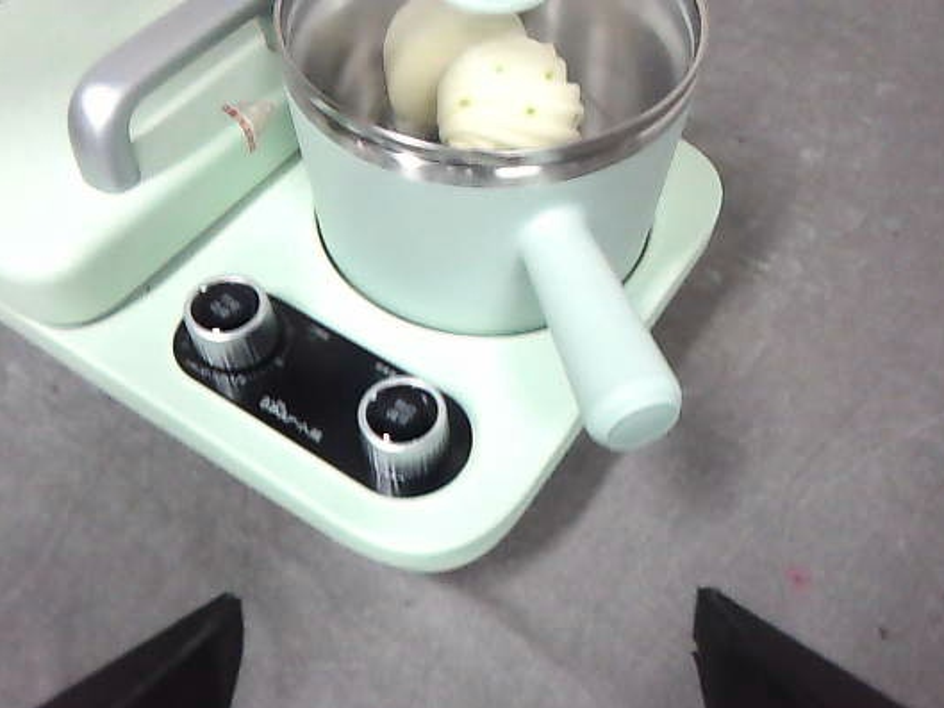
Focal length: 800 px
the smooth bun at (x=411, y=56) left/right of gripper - Left.
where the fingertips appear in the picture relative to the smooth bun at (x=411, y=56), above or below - Below.
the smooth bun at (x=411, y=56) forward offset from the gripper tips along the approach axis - 10 in.
